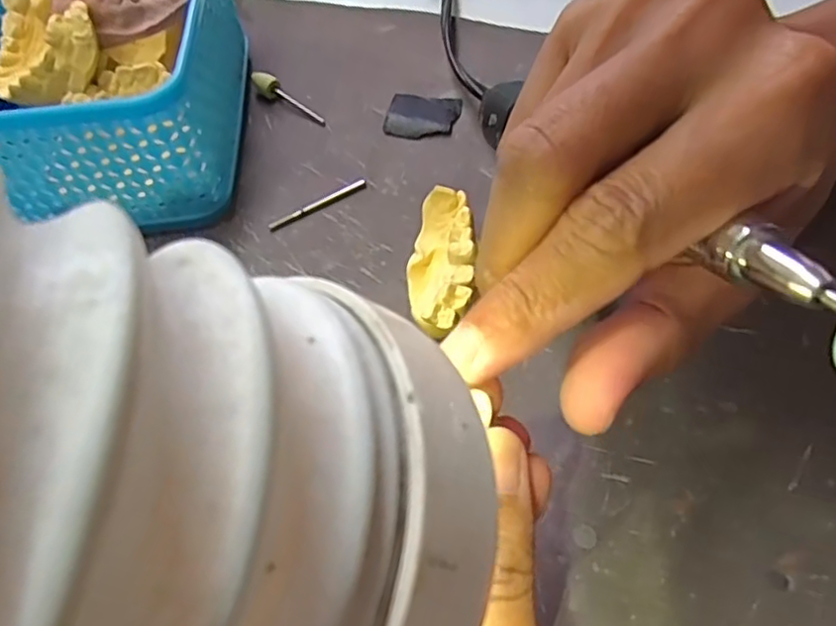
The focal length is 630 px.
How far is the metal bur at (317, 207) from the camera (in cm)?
26.1
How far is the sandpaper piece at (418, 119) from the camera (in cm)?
28.8
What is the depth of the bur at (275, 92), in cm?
29.6
